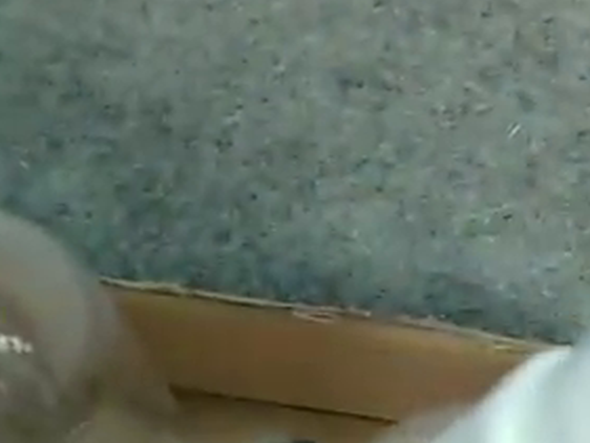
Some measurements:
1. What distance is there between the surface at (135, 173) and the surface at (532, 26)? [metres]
0.105 m.
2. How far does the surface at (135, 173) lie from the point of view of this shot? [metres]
0.230 m.
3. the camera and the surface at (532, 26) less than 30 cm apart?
Yes.
